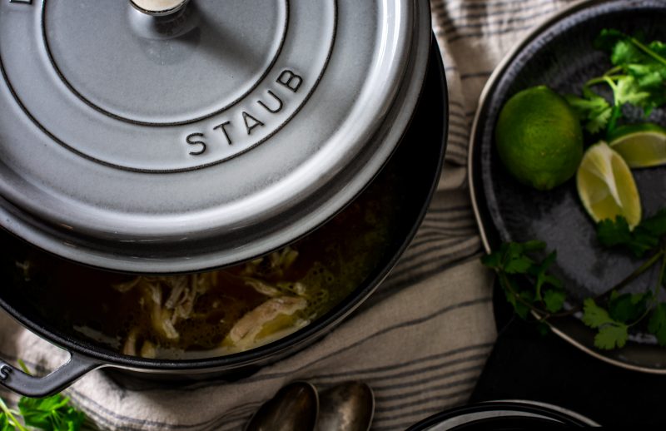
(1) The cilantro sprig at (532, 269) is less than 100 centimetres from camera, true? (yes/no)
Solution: yes
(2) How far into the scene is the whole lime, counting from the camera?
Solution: 58.1 centimetres
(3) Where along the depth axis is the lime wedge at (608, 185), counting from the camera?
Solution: 61.8 centimetres
